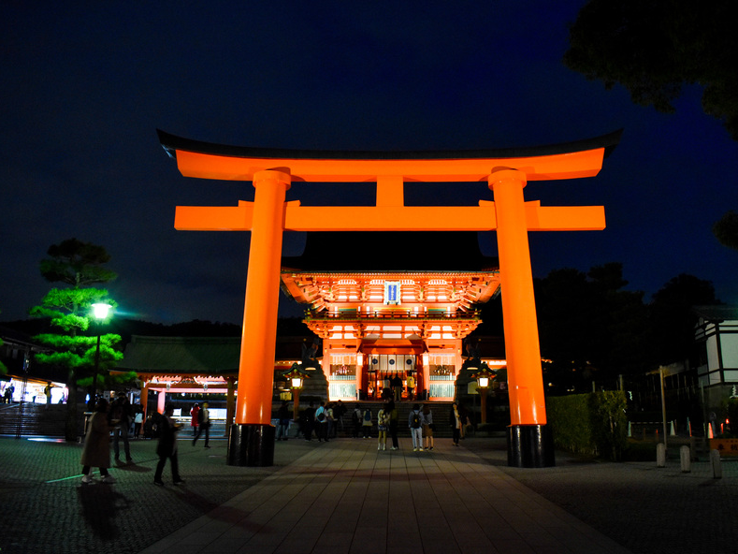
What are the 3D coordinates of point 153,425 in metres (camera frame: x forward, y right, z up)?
(24.72, -9.19, -6.34)

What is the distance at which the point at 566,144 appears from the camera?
531 inches

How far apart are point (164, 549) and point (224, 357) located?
28.9 m

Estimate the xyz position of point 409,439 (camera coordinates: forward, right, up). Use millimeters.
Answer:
(22565, 1576, -6355)

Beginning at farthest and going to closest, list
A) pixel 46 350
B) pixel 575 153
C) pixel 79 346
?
pixel 46 350, pixel 79 346, pixel 575 153

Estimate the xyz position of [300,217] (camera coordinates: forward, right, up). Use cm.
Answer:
(1411, -167, 145)

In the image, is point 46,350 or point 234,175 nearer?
point 234,175

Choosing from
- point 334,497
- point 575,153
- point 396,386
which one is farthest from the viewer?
point 396,386

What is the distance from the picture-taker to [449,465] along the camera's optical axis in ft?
43.6

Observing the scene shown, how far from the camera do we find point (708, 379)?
31.1 meters

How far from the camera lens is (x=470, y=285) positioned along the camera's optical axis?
30.6 metres

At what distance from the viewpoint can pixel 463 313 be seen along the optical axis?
3055 cm

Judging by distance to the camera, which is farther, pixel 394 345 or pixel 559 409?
pixel 394 345

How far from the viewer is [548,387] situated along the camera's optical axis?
105 ft

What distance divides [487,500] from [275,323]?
23.1ft

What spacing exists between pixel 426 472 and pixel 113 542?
24.3ft

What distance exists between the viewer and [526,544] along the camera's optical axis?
5.60 metres

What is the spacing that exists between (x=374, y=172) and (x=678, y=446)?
43.1 feet

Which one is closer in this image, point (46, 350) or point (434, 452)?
point (434, 452)

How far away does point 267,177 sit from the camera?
13.9m

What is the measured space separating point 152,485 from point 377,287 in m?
22.4

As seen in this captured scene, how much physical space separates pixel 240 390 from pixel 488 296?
21339mm

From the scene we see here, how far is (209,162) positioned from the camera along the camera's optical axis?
13.9 meters
